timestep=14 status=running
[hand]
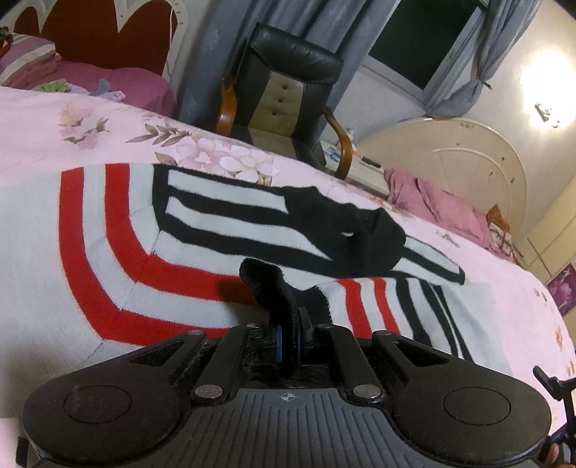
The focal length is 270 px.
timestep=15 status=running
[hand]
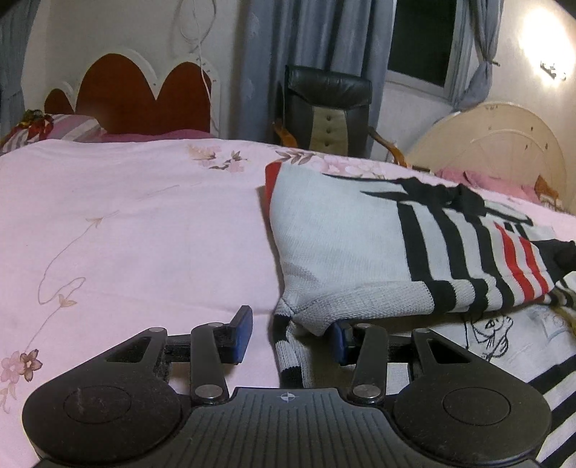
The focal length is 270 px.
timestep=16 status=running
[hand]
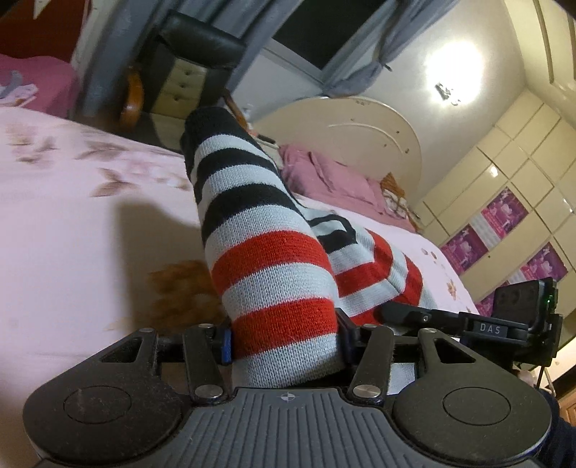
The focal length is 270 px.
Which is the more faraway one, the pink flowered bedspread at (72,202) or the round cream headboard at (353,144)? The round cream headboard
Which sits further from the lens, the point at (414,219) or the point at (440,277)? The point at (414,219)
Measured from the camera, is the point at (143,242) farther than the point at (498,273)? No
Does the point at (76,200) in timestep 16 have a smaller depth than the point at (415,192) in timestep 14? Yes
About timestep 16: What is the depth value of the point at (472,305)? About 90.4 centimetres
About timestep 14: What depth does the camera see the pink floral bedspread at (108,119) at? About 22.5 centimetres
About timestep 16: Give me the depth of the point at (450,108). About 186.0 centimetres
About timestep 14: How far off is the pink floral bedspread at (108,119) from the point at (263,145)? About 87.8 centimetres
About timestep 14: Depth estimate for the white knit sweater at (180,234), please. About 17.9 centimetres
